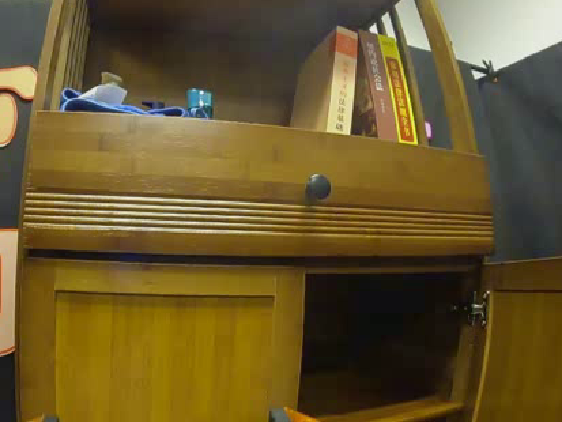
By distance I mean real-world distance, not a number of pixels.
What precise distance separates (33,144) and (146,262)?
164mm

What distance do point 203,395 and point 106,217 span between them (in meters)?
0.212

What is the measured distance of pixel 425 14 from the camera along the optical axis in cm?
67.3

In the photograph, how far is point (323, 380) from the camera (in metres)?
0.699

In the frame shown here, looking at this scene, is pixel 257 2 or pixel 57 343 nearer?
pixel 57 343

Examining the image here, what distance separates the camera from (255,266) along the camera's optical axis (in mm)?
409

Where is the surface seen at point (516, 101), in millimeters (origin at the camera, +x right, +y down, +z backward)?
(804, -397, -1254)

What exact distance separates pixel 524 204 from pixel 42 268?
1.311 meters

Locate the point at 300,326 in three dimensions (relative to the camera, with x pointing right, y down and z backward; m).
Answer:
(0.023, 0.129, -0.423)

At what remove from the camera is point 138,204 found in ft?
1.217

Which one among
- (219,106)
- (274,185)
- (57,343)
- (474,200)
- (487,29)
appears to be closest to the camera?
(57,343)

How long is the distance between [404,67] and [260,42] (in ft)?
1.082

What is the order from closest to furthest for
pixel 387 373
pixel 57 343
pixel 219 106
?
1. pixel 57 343
2. pixel 387 373
3. pixel 219 106

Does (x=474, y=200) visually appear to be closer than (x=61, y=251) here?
No

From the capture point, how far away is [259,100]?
870 mm

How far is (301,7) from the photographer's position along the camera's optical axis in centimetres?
77.5

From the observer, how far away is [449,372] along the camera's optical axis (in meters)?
0.547

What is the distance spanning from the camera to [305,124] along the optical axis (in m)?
0.747

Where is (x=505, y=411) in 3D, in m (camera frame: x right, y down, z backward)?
(0.298, 0.265, -0.435)

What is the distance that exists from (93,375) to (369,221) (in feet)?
1.064

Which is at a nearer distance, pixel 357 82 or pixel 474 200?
pixel 474 200

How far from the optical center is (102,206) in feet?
1.177

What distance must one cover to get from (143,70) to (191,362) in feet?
2.169
